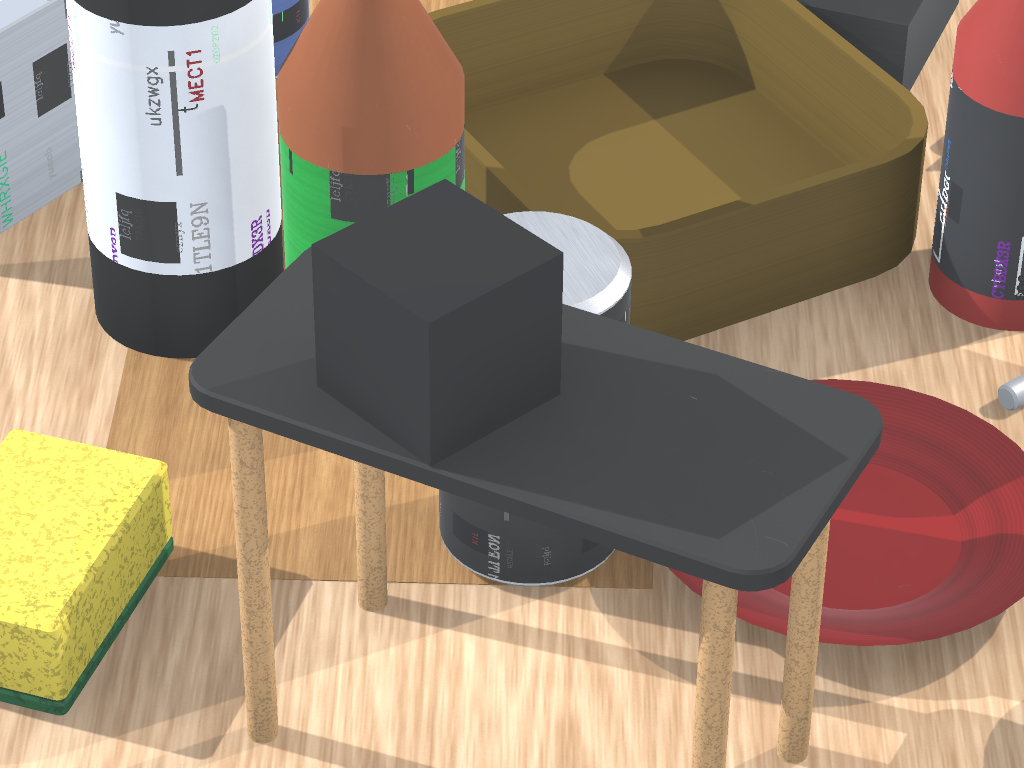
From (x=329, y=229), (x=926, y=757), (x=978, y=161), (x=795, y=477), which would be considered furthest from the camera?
(x=978, y=161)

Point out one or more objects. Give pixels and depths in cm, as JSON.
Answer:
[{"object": "bin", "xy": [694, 143], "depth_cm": 129.3}]

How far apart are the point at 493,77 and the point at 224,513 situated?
11.53 inches

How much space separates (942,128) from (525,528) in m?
0.361

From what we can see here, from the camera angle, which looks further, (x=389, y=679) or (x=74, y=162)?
(x=74, y=162)

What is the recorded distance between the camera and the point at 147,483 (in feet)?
3.435

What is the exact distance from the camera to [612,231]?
114.7 cm

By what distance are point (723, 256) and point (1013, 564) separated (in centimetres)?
18.5

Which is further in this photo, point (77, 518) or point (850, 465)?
point (77, 518)

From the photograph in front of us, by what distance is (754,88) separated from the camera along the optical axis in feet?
4.360

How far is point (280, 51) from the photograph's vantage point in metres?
1.324

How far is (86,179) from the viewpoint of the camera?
1148 millimetres

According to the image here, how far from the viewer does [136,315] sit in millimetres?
1165

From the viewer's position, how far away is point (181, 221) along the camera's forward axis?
113.3 centimetres

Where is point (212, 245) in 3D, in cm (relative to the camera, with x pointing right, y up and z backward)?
(-11.4, 5.3, -114.3)

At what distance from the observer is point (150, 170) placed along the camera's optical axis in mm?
1120

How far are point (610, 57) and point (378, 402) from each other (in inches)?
18.64

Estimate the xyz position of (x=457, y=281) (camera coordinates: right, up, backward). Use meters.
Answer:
(-0.016, 0.030, -0.870)
